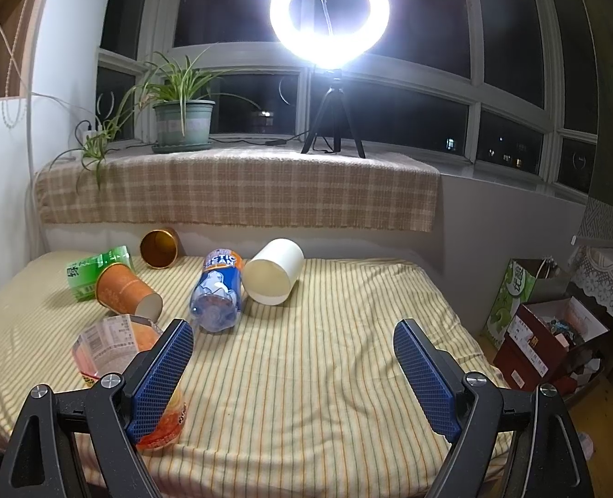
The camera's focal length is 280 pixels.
Question: what is distance of the spot at pixel [246, 89] to the camera
Options: 1093 millimetres | 505 millimetres
Answer: 1093 millimetres

Question: what is distance of the spot at pixel [237, 100] to the camera
Options: 3785 millimetres | 1114 millimetres | 2054 millimetres
Answer: 1114 millimetres

Question: what is distance of the spot at pixel [396, 315] to the camera
Options: 225 millimetres | 647 millimetres | 382 millimetres
Answer: 382 millimetres

Question: what is distance of the spot at pixel [222, 15] to the camera
Options: 905 millimetres | 1270 millimetres
Answer: 905 millimetres

Question: what is distance of the spot at pixel [294, 488] to the camera
Options: 164 millimetres | 345 millimetres | 725 millimetres | 78 millimetres
Answer: 164 millimetres

